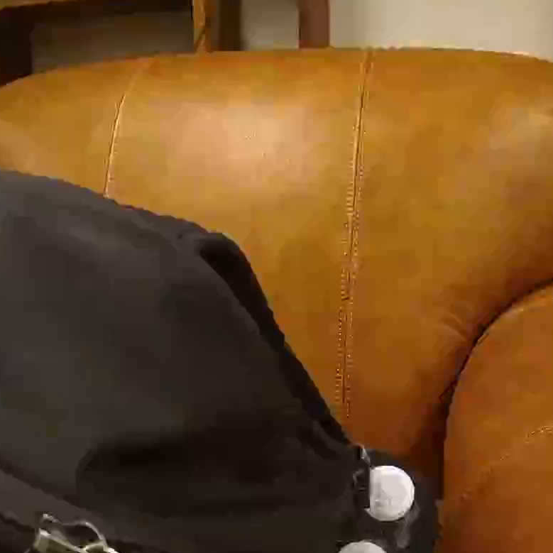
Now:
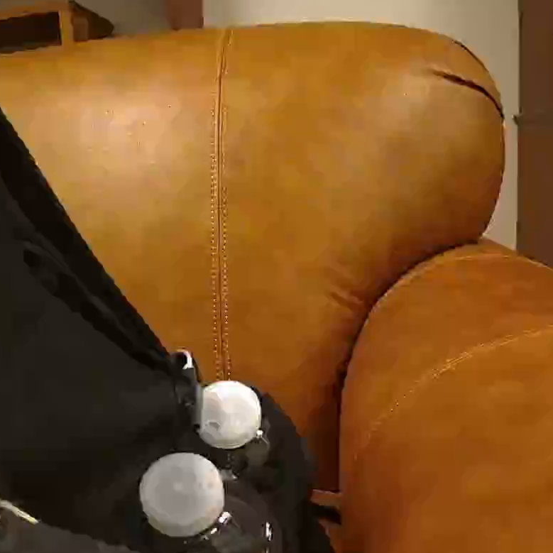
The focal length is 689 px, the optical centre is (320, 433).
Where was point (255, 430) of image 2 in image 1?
[408, 505]
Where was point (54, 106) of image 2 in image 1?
[205, 120]
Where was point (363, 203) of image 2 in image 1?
[483, 236]
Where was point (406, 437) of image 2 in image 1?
[514, 490]
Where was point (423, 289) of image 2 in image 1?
[533, 328]
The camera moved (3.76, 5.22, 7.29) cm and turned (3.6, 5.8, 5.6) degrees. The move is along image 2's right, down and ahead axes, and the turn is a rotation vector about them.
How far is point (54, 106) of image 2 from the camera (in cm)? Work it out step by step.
In image 1: (205, 120)
Lens distortion: too large to triangulate
Depth by eye ~ 67.8 cm
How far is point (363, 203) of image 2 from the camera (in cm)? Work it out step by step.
In image 1: (483, 236)
Lens distortion: small
With the camera's turn undone = (483, 236) rotated by (-3.6, -5.8, -5.6) degrees = (392, 274)
Parallax in y = 274 - 203 = 71 px
Pixels from centre = 274 - 433 = -159 px
Depth = (focal length * move down - pixels from centre * move ahead) / parallax = (689 * 5.22 - (-159) * 7.29) / 71 = (3596.58 - (-1159.11)) / 71 = 4755.69 / 71 = 67.0 cm
